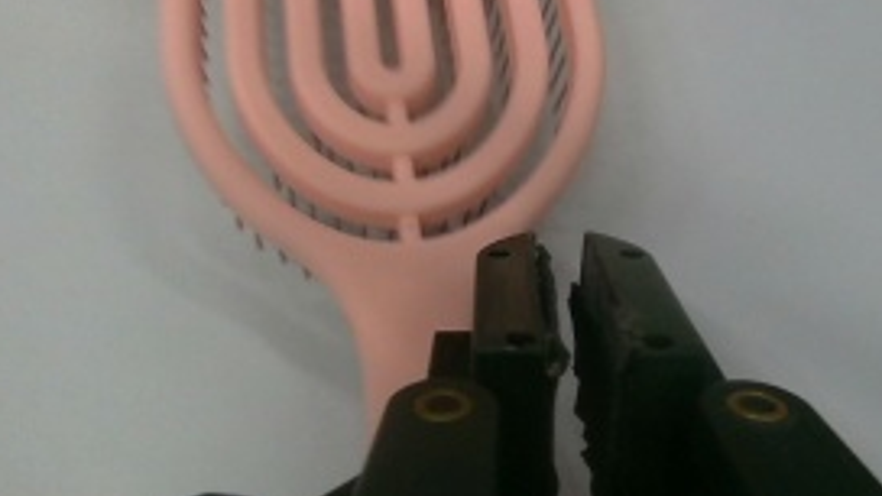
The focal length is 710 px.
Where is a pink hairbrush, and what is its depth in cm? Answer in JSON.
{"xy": [406, 30], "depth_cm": 12.1}
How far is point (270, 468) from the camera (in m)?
0.122
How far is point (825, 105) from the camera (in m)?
0.160
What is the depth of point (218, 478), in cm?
12.1
